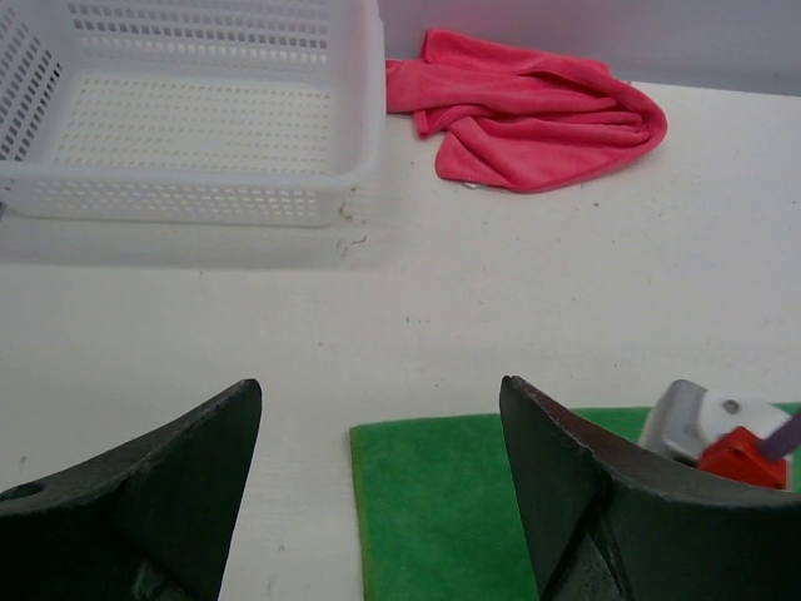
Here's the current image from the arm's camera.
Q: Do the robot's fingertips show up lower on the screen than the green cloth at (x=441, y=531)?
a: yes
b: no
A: b: no
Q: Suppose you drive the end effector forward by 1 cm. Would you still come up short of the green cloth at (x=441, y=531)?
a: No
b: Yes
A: b: Yes
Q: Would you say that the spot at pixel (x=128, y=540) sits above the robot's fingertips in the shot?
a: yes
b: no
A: b: no
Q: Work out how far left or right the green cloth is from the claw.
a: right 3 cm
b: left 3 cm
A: a: right 3 cm
